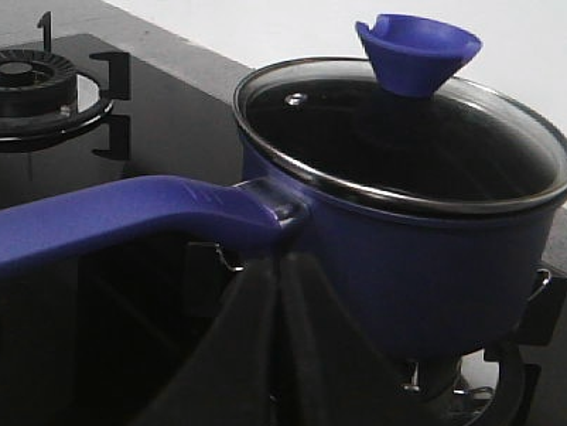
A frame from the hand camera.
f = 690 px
Quick one: the blue funnel-shaped knob narrower than 0.8 inches? True or false? Answer: False.
Holding the camera still, in which sideways direction must the pot near x=417, y=179 be moved to be centred in the image? Answer: left
Does the pot near x=417, y=179 need to move down or up in the image so that it reaches the blue funnel-shaped knob? Answer: up
